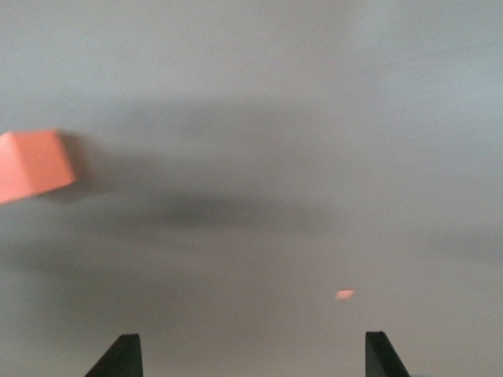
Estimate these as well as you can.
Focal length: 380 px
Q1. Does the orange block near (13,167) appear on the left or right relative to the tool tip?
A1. Left, that's it.

